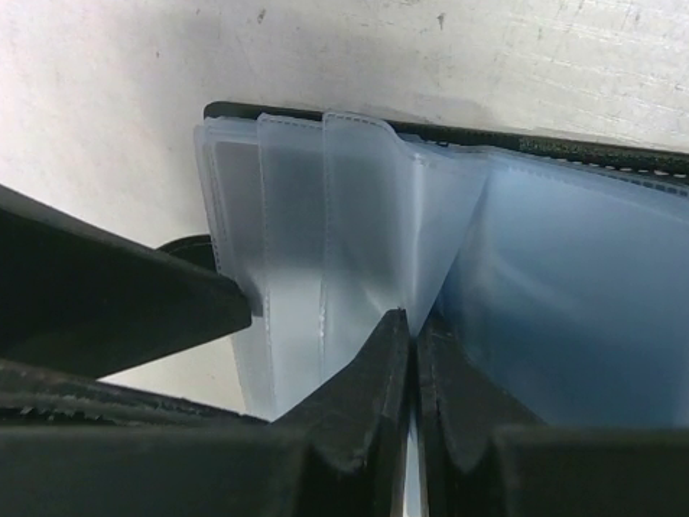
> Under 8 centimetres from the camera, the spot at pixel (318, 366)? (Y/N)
N.
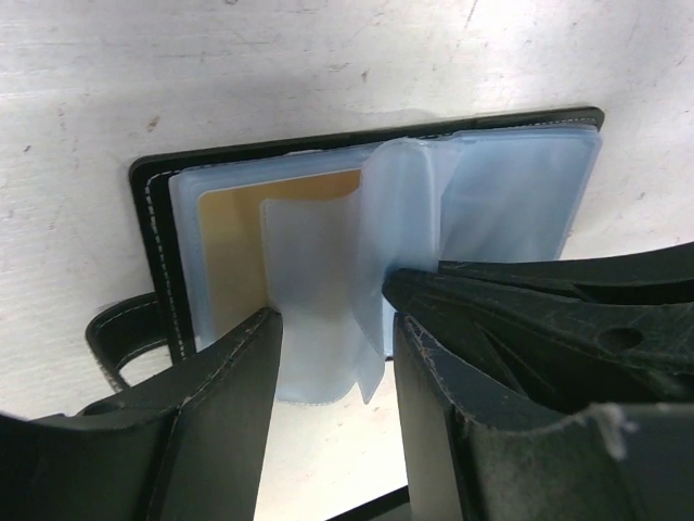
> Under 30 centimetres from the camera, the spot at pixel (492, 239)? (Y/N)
Y.
